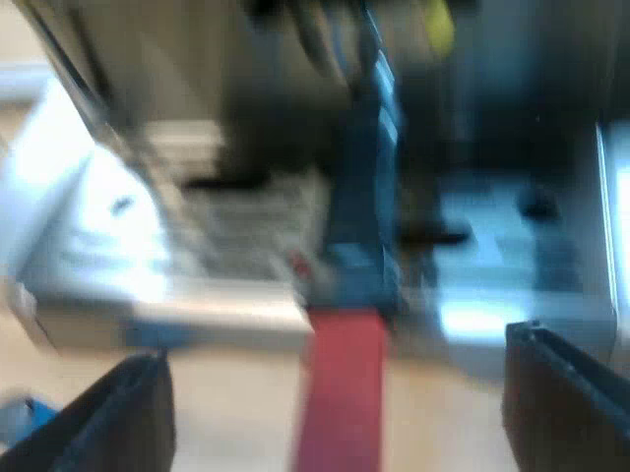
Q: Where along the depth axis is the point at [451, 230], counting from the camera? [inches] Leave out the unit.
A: 11.2
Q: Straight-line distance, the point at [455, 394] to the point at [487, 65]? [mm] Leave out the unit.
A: 160
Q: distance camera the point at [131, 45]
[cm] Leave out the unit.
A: 31.6
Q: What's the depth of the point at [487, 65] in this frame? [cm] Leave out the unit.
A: 29.0
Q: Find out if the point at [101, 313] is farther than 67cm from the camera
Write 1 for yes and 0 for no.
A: 0
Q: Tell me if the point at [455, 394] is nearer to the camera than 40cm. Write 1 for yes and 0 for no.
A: 1
